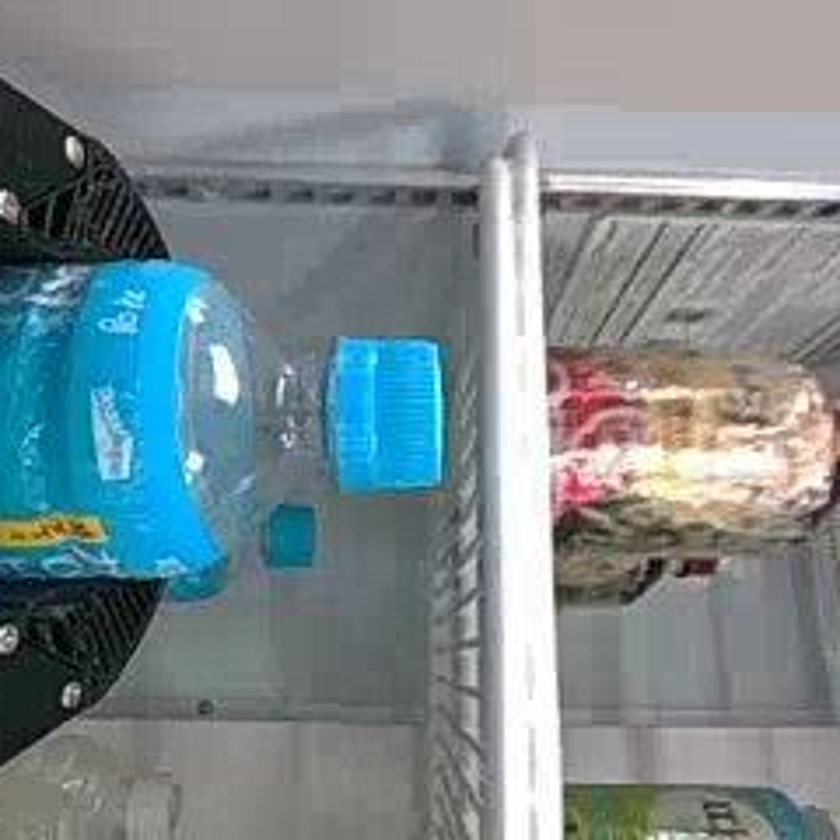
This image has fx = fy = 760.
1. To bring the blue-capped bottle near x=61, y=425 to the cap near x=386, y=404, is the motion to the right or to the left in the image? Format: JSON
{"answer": "right"}
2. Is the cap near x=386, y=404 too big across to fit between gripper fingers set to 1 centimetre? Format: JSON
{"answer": true}
